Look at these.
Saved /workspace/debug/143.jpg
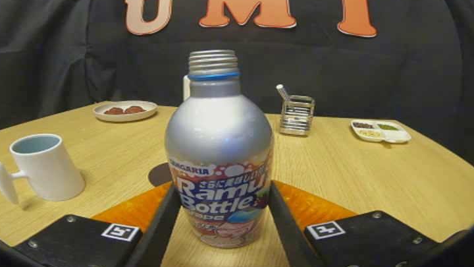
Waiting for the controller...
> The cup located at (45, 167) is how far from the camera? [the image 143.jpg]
roughly 188 mm
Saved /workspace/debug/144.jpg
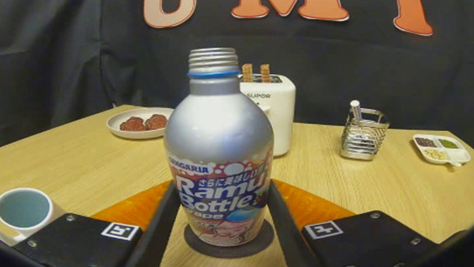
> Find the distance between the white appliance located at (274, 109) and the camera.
roughly 366 mm
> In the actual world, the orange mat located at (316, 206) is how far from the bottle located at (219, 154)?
roughly 68 mm
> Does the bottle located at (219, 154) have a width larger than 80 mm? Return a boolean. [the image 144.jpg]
false
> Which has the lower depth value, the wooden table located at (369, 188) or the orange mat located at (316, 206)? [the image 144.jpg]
the orange mat
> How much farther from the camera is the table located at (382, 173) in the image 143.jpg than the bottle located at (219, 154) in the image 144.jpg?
178 mm
